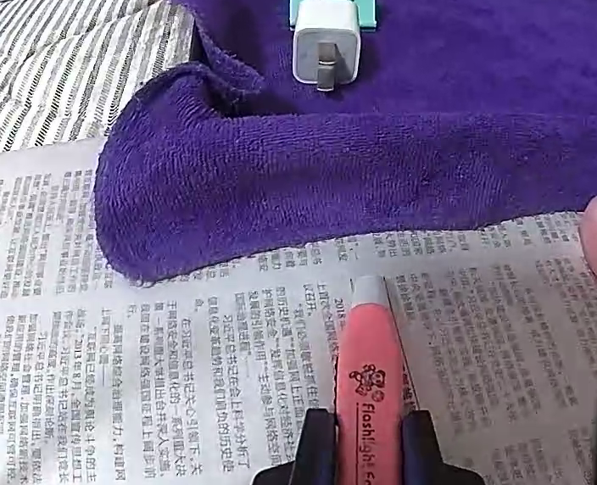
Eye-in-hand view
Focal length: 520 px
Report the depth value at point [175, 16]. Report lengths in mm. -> That's 263 millimetres.
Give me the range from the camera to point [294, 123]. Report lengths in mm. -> It's roughly 140 millimetres from the lens.
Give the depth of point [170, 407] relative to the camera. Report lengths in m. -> I'd say 0.127 metres.
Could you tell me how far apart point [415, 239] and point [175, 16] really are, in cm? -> ~19.1 centimetres
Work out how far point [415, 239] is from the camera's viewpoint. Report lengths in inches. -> Looks like 6.4 inches.
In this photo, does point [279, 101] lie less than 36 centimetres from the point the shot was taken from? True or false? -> true
